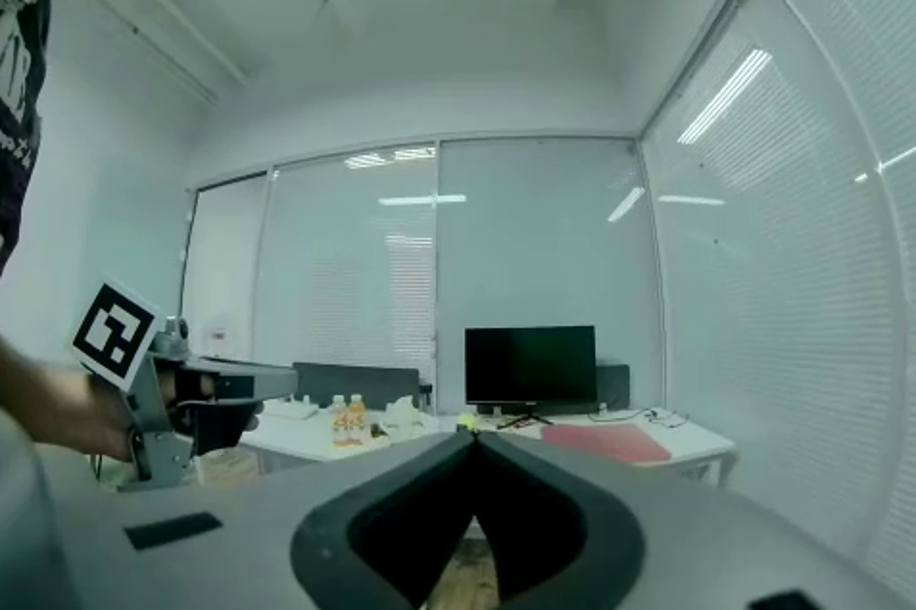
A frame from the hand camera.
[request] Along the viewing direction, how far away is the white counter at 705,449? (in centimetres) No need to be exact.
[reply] 81 cm, roughly.
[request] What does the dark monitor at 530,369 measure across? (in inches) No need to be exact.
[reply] That'd be about 14 in.
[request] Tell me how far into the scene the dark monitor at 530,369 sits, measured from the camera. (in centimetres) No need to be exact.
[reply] I'd estimate 132 cm.
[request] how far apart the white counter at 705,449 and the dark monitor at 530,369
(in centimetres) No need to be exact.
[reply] Straight line: 80 cm.
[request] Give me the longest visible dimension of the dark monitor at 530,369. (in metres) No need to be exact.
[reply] It comes to about 0.62 m.
